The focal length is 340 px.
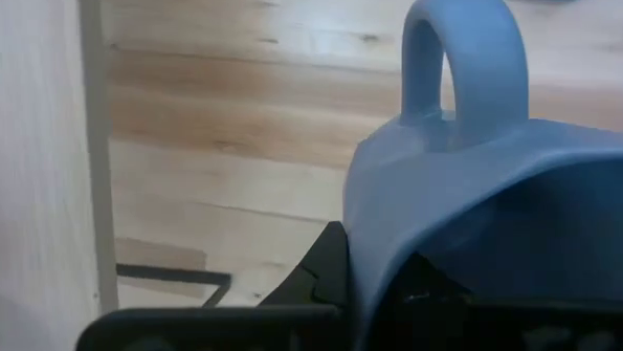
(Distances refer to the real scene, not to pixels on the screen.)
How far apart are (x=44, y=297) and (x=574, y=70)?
344 mm

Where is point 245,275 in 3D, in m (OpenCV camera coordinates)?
(-0.058, 0.087, 0.298)

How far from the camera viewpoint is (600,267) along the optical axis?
0.106 meters

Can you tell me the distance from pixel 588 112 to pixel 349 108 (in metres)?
0.173

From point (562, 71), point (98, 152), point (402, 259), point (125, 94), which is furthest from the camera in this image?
point (125, 94)

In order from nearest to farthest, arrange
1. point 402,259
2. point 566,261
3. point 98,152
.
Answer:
point 402,259 → point 566,261 → point 98,152

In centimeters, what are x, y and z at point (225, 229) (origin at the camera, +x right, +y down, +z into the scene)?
(-7.4, 4.7, 29.4)

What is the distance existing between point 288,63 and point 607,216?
8.70 inches

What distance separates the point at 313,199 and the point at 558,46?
211 millimetres

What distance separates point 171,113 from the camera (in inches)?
11.22

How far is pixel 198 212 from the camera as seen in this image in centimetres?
29.5

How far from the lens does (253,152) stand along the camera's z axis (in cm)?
28.1

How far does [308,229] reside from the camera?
0.285m

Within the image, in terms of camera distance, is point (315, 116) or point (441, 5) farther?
point (315, 116)

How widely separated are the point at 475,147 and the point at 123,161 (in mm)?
297

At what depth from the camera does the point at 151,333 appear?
0.035 meters

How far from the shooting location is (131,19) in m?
0.277

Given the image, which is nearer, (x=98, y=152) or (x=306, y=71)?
(x=98, y=152)

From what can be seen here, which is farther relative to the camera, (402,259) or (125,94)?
(125,94)

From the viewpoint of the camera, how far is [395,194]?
0.297ft

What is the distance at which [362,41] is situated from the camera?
25.7 cm

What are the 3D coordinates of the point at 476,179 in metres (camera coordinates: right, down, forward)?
(0.035, 0.001, 0.072)

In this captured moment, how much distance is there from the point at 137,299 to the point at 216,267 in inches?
3.39
